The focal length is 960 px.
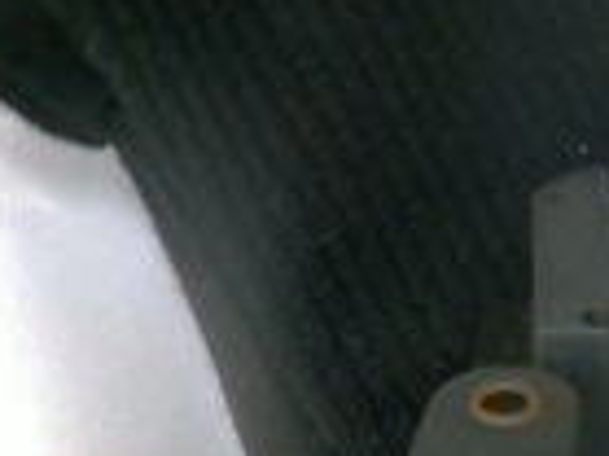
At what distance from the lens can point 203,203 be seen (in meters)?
0.115

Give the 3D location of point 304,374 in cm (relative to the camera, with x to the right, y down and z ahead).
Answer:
(0.1, 1.5, 10.2)

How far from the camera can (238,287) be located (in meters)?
0.110

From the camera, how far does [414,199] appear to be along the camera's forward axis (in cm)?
10.6

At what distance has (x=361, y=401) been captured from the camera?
9.8 centimetres

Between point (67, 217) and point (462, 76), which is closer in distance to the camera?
point (462, 76)

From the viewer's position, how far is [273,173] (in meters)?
0.112

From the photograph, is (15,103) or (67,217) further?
(67,217)

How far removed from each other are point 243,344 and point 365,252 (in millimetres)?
17

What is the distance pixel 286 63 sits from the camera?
0.117 metres

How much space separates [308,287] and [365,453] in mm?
19

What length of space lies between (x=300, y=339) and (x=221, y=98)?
0.032m

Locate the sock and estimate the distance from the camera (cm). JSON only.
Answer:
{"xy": [488, 129], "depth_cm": 10.8}

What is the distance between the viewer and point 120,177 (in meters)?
0.160

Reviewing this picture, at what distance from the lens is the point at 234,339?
0.359 ft

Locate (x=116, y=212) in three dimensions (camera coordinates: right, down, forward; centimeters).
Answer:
(-2.8, -0.3, 15.7)
